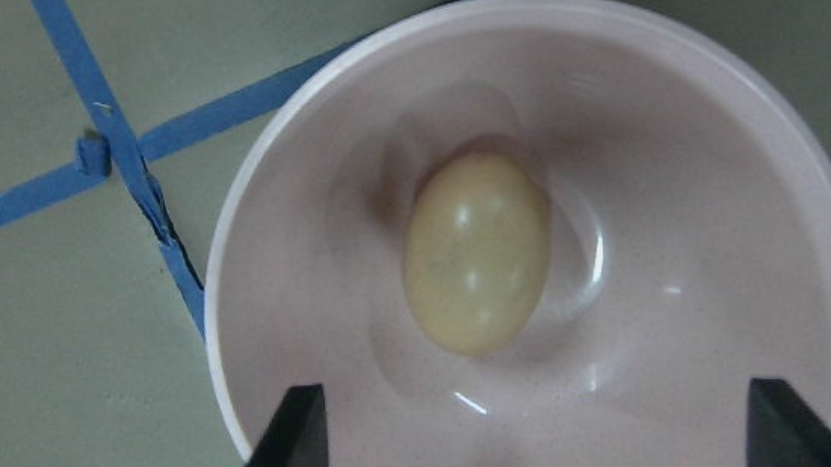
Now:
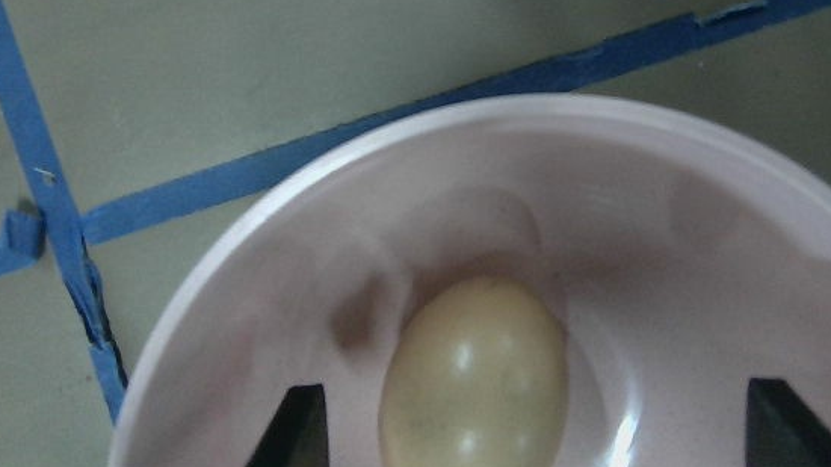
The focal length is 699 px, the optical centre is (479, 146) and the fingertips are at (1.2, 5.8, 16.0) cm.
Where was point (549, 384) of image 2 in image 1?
[533, 232]
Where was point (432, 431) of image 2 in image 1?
[444, 271]
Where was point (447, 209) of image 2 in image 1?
[440, 102]
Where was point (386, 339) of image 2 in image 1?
[401, 211]
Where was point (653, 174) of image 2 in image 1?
[608, 59]
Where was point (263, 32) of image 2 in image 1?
out of view
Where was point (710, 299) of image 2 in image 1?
[661, 159]
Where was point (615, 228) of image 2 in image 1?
[579, 108]
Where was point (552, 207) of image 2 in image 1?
[526, 94]
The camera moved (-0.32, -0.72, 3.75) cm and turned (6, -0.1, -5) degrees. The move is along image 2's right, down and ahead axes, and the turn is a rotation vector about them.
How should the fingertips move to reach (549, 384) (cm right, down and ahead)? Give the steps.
In image 1: (533, 232)
Lens distortion: small
Corrected for the turn = (533, 232) rotated by (-6, 0.1, 5) degrees = (524, 312)
Shift in y = 312 - 384 = -72 px
Pixels from centre = 312 - 146 = 166 px
Depth = (focal length * move down - pixels from centre * move ahead) / shift = (699 * (-0.72) - 166 * 3.75) / (-72) = (-503.28 - 622.5) / (-72) = -1125.78 / (-72) = 15.6 cm
Right of the camera = (x - centre x) * depth / focal length = (549 - 479) * 15.6 / 699 = 1.6 cm
Down from the camera = (y - centre y) * depth / focal length = (384 - 146) * 15.6 / 699 = 5.3 cm
From the fingertips = (right, down, depth) - fingertips = (1.6, 5.3, 15.6) - (1.2, 5.8, 16.0) = (0.4, -0.5, -0.4) cm
Between the fingers? yes
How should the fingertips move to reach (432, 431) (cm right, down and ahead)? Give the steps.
In image 1: (444, 271)
Lens distortion: small
Corrected for the turn = (444, 271) rotated by (-6, 0.1, 5) degrees = (430, 345)
Shift in y = 345 - 431 = -86 px
Pixels from centre = 345 - 146 = 199 px
Depth = (focal length * move down - pixels from centre * move ahead) / shift = (699 * (-0.72) - 199 * 3.75) / (-86) = (-503.28 - 746.25) / (-86) = -1249.53 / (-86) = 14.5 cm
Right of the camera = (x - centre x) * depth / focal length = (432 - 479) * 14.5 / 699 = -1.0 cm
Down from the camera = (y - centre y) * depth / focal length = (431 - 146) * 14.5 / 699 = 5.9 cm
From the fingertips = (right, down, depth) - fingertips = (-1.0, 5.9, 14.5) - (1.2, 5.8, 16.0) = (-2.2, 0.1, -1.5) cm
Between the fingers? maybe
